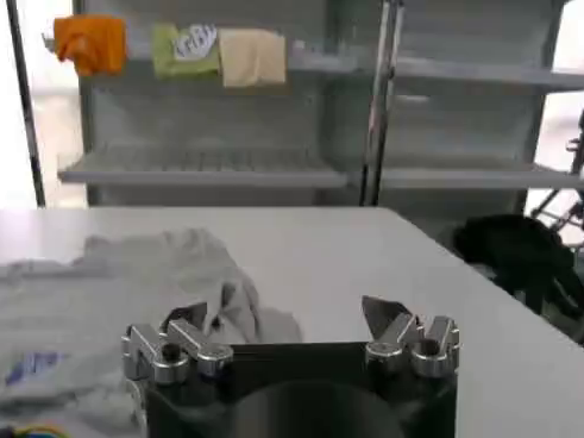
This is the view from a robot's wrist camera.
Question: Tell me if the spot at <360, 316> is nearer to the camera than 99 cm.
Answer: yes

Question: What's the distance between the spot at <545, 330> and the spot at <55, 336>? Round it.
Answer: 48 cm

Question: Is the spot at <545, 330> less than 50 cm out from the lens?
Answer: yes

Question: Between the spot at <233, 54> and the spot at <460, 370>, which is nearer the lens?
Answer: the spot at <460, 370>

Question: Give me the range from the camera to the spot at <233, 301>. Round it.
Answer: 40 cm

Question: What distance is the spot at <55, 336> from the camera at? Round it.
Answer: 34 cm

Question: distance from camera to the spot at <507, 358>? Round it.
Answer: 36 cm

